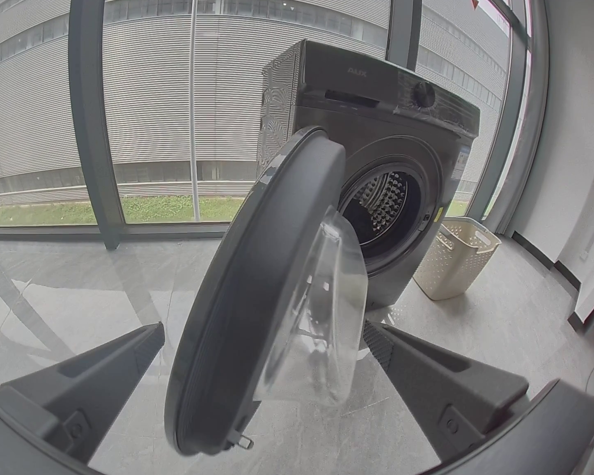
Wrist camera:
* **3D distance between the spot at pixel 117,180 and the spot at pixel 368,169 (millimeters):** 1123
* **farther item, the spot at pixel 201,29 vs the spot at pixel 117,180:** spot at pixel 117,180
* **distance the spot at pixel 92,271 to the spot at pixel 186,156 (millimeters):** 730
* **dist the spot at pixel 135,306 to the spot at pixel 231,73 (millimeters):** 1057
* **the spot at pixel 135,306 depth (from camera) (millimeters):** 666
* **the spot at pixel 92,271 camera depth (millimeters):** 715
